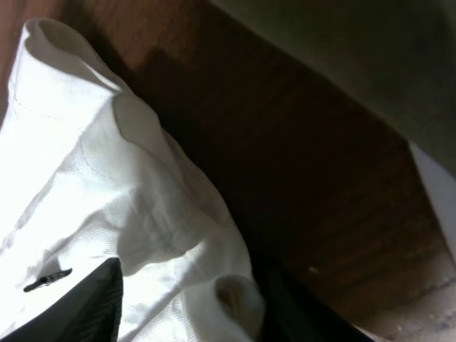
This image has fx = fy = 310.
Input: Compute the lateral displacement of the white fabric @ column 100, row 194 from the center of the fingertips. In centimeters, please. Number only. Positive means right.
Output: -3.0
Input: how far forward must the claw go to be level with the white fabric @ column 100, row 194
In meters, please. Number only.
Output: 0.015
